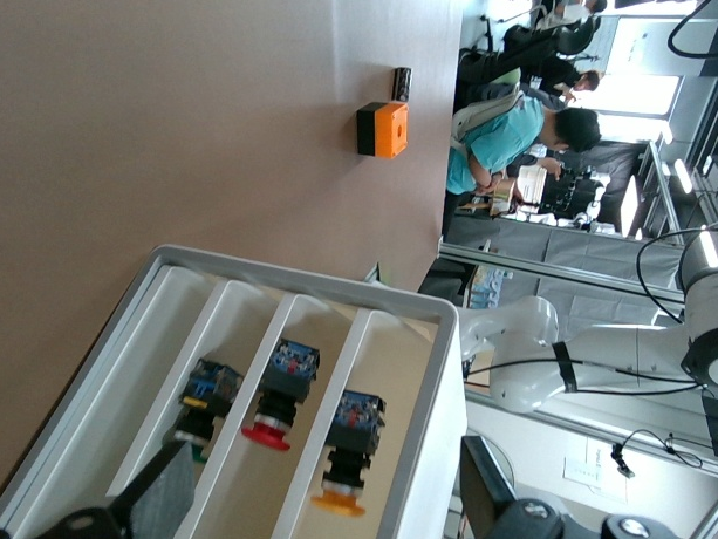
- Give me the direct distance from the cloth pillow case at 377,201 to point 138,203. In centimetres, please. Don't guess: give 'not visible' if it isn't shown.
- not visible
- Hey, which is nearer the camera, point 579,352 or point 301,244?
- point 301,244
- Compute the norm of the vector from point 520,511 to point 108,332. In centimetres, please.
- 38.1 cm
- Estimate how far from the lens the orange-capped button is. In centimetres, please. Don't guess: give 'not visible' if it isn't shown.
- 30.5 cm
